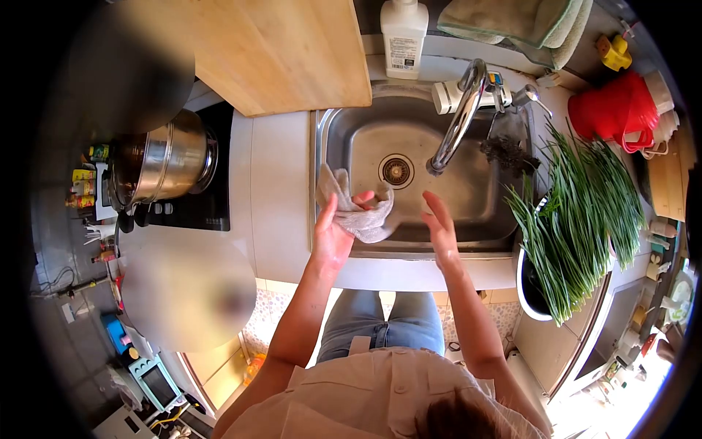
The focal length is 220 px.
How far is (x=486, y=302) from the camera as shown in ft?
3.981

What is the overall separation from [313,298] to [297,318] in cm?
4.2

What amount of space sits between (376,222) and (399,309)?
407 mm

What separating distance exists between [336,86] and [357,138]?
0.260m

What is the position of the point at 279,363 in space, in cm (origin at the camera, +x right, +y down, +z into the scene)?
(-12.4, 21.8, 27.2)

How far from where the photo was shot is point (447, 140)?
9.61 inches

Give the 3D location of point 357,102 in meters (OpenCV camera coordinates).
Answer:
(-0.008, -0.253, 0.442)

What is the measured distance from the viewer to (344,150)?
2.132 ft

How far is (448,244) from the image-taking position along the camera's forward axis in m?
0.347

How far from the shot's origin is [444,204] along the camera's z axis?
391mm

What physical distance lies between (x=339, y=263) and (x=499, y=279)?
426mm

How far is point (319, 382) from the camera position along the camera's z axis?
184 mm

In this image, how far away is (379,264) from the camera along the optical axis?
1867 mm

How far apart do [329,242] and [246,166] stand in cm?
37.9

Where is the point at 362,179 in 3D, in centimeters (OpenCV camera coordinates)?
(0.4, -12.2, 68.3)

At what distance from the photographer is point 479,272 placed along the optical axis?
491 millimetres

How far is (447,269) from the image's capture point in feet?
1.147
